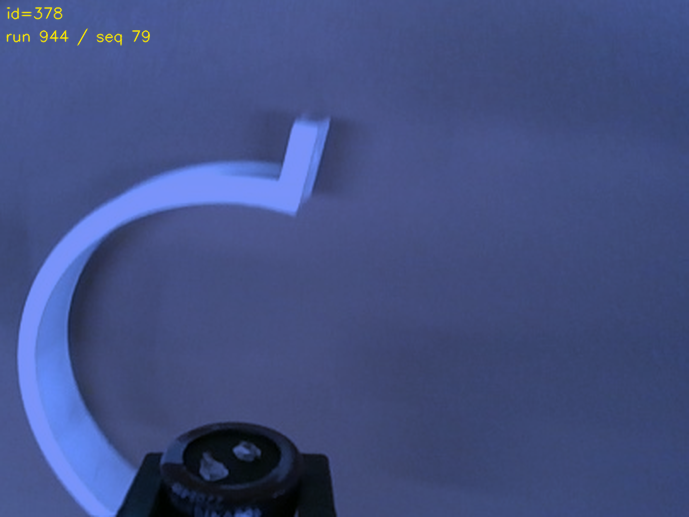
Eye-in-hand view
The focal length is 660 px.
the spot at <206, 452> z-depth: 13.8 centimeters.
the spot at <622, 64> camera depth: 19.5 centimeters.
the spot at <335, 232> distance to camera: 22.0 centimeters.
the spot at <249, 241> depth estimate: 22.5 centimeters.
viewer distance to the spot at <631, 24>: 19.1 centimeters.
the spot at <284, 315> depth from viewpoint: 23.4 centimeters.
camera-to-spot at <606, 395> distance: 23.4 centimeters.
